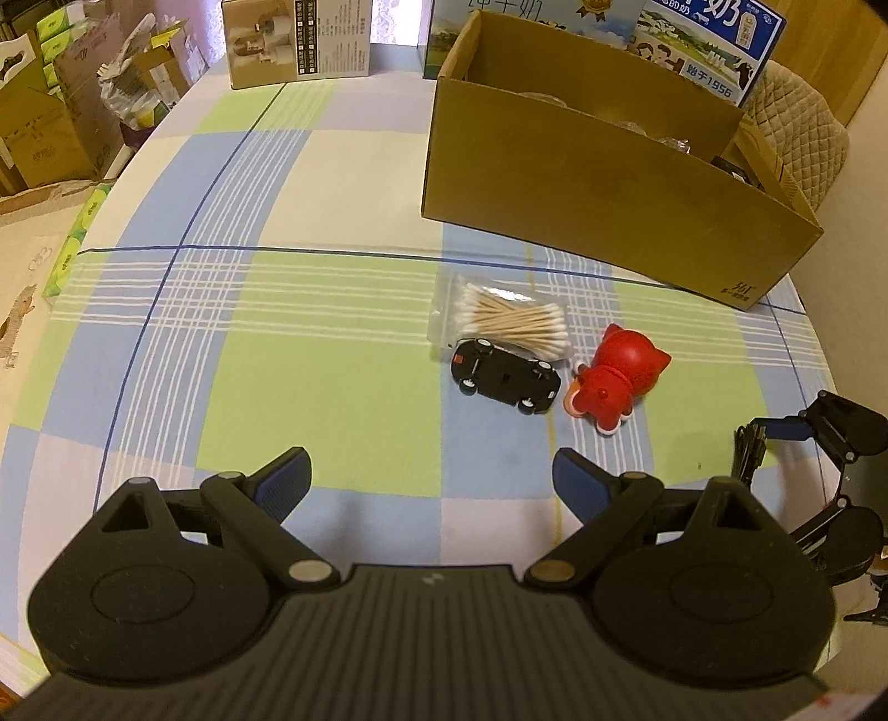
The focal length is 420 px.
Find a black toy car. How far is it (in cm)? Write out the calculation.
Position in the image: (485, 369)
Edges: (453, 358), (555, 396)
Apparent size = √((555 − 453)² + (396 − 358)²) = 109 px
Real size ≈ 6.6 cm
Depth = focal length × real size ÷ apparent size = 420 × 6.6 ÷ 109 = 25.4 cm
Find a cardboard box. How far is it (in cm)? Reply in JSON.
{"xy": [519, 166], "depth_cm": 25.8}
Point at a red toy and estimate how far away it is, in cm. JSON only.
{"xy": [627, 364], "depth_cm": 23.5}
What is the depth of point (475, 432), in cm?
24.3
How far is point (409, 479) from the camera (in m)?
0.224
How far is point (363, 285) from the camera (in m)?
0.285
